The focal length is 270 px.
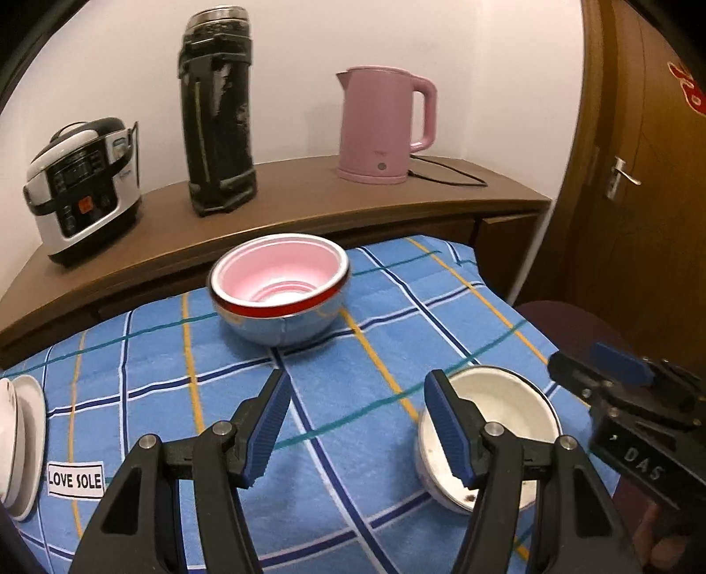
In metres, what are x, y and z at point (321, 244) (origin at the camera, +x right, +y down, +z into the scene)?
(-0.034, -0.058, 0.260)

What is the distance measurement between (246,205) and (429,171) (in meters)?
0.44

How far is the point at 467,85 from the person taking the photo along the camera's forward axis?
2.168ft

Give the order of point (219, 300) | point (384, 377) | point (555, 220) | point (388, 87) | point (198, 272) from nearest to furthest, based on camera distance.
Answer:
point (219, 300) < point (384, 377) < point (198, 272) < point (388, 87) < point (555, 220)

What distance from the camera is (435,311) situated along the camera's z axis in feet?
0.94

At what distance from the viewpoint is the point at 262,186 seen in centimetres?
44.2

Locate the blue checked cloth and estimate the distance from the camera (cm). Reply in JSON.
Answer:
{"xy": [146, 353], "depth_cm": 20.7}

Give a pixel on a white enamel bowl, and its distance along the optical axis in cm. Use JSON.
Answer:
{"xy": [508, 411], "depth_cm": 17.1}

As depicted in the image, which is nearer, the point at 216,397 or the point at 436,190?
the point at 216,397

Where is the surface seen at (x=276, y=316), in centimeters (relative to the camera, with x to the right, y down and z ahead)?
(-5.4, 0.9, 18.2)

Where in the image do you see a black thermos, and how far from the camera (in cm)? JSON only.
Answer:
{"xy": [219, 110], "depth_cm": 25.9}

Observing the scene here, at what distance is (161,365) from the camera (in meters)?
0.20

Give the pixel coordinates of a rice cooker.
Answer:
(84, 185)

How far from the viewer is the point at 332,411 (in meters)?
0.19

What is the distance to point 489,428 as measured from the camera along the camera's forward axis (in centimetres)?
7.3

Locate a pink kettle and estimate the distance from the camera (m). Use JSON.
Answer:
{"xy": [380, 127], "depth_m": 0.407}

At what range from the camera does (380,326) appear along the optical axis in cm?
26.3

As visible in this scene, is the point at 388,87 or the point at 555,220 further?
the point at 555,220

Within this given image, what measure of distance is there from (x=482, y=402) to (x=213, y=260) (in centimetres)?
33.0

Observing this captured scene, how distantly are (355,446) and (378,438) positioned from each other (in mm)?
17

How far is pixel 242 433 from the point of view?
72mm

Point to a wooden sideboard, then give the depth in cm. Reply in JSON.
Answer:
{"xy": [309, 198], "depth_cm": 39.4}

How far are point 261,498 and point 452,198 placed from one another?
49.9cm
